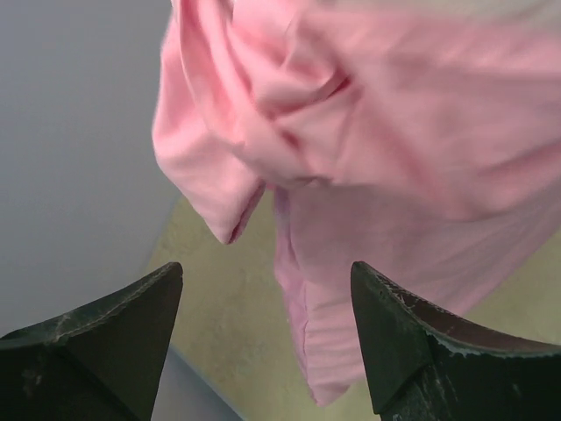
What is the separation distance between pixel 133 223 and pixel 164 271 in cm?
60.5

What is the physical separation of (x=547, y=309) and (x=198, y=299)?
1.819 feet

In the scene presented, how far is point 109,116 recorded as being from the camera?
551 mm

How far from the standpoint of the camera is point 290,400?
542mm

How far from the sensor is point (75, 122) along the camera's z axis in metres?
0.515

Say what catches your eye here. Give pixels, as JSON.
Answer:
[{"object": "pink fabric", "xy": [386, 141]}]

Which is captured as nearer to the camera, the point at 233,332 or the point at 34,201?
the point at 34,201

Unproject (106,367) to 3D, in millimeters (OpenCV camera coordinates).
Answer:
(-44, 38, 84)

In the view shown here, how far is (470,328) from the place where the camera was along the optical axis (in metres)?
0.079

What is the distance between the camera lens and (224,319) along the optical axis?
62.7 centimetres

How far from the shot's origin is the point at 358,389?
0.499 m

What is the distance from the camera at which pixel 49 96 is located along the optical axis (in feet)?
1.557

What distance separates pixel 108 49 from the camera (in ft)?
1.669

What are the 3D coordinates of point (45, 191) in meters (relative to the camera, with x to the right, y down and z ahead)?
(-0.371, -0.034, 0.522)

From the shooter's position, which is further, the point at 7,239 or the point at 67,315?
the point at 7,239

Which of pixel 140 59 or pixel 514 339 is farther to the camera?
pixel 140 59

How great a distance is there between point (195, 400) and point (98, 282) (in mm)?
295

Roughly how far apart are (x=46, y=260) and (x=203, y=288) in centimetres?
27.0
